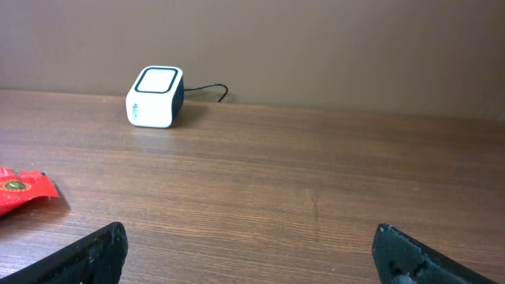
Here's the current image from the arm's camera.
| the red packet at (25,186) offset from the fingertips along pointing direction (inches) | 7.1 |
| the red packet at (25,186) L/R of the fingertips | left |
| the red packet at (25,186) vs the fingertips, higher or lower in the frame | higher |
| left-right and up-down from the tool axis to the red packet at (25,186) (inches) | left by 10.7 and down by 4.2 |
